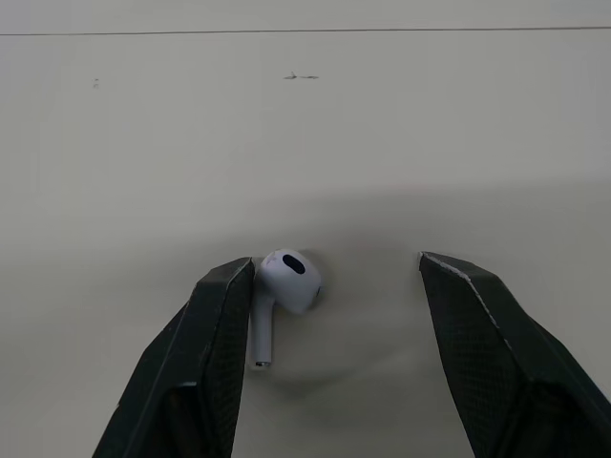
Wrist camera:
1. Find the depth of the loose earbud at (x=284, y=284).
~9.7 cm
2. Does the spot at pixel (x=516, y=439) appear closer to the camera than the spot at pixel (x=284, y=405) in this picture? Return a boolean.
true
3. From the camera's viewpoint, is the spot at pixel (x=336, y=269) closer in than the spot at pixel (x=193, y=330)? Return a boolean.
false
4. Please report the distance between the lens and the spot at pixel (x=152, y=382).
~6.1 cm
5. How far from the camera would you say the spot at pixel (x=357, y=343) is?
~10.0 cm
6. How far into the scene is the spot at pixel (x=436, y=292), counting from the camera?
~9.4 cm
